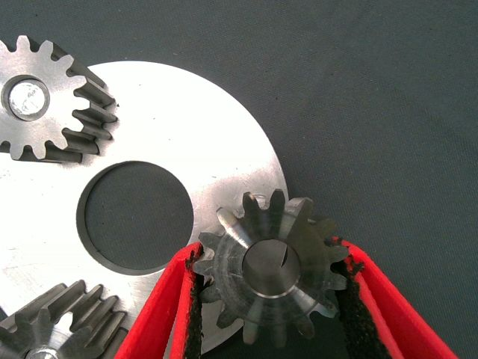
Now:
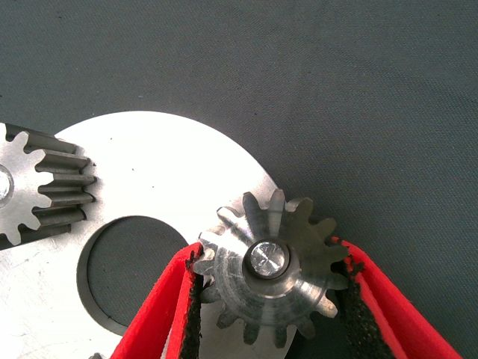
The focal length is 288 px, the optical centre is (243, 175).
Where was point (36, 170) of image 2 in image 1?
[75, 95]
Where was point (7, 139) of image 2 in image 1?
[52, 58]
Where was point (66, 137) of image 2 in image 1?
[97, 72]
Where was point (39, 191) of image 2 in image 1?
[73, 115]
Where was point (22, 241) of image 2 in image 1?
[44, 158]
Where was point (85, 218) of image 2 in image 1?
[98, 153]
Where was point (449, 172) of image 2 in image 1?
[425, 191]
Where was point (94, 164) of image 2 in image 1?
[118, 105]
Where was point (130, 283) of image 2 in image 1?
[125, 224]
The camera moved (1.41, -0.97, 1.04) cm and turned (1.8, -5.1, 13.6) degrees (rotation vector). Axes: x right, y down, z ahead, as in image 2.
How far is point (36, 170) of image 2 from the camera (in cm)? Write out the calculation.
Same point in image 1: (75, 95)
Lens distortion: small
Corrected for the turn = (75, 95) rotated by (-1.8, 5.1, -13.6) degrees = (96, 145)
Shift in x = 96 - 36 = 60 px
Pixels from centre = 96 - 243 = -147 px
Depth = (focal length * move right - pixels from centre * move ahead) / shift = (288 * 1.41 - (-147) * 1.04) / 60 = (406.08 - (-152.88)) / 60 = 558.96 / 60 = 9.3 cm
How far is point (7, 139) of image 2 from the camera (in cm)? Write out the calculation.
Same point in image 1: (52, 58)
Lens distortion: small
Corrected for the turn = (52, 58) rotated by (-1.8, 5.1, -13.6) degrees = (69, 116)
Shift in x = 69 - 7 = 62 px
Pixels from centre = 69 - 243 = -174 px
Depth = (focal length * move right - pixels from centre * move ahead) / shift = (288 * 1.41 - (-174) * 1.04) / 62 = (406.08 - (-180.96)) / 62 = 587.04 / 62 = 9.5 cm
